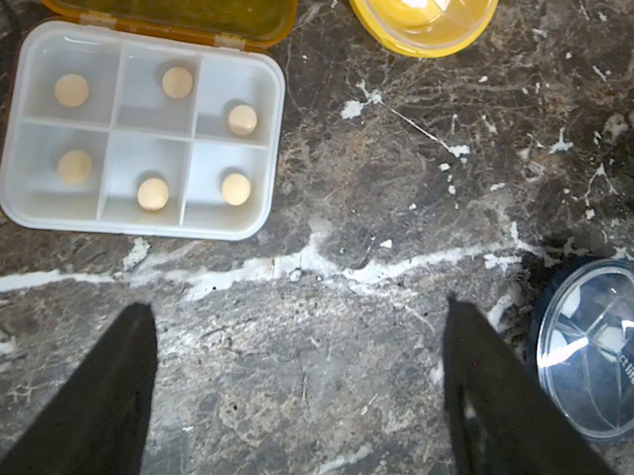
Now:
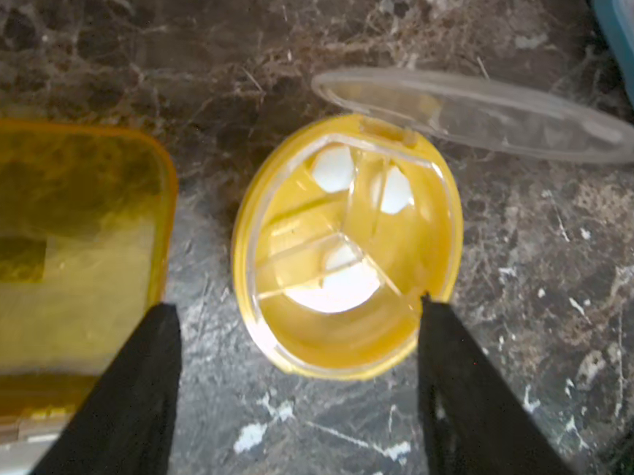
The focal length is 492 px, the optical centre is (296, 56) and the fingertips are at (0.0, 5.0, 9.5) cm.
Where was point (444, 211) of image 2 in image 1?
out of view
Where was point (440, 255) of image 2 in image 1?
out of view
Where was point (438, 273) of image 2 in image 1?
[484, 1]
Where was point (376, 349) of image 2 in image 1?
[443, 38]
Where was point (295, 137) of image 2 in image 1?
out of view
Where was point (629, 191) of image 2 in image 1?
out of view
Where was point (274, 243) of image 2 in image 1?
out of view
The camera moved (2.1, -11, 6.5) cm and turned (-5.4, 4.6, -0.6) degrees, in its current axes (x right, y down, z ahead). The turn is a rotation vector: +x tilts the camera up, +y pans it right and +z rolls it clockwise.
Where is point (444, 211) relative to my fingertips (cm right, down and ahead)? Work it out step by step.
In image 1: out of view, so can't triangulate
Estimated depth ≈ 15.6 cm
Right of the camera ≈ 4.7 cm
Down from the camera ≈ 4.6 cm
From the fingertips = (right, down, depth) - fingertips = (4.7, 4.6, 15.6) - (0.0, 5.0, 9.5) = (4.7, -0.4, 6.1) cm
Between the fingers? no
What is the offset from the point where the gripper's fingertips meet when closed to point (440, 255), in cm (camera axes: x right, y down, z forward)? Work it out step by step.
In image 1: out of view, so can't triangulate
Estimated depth ≈ 15.7 cm
Right of the camera ≈ 4.6 cm
Down from the camera ≈ 6.0 cm
From the fingertips = (right, down, depth) - fingertips = (4.6, 6.0, 15.7) - (0.0, 5.0, 9.5) = (4.6, 1.0, 6.2) cm
Between the fingers? no
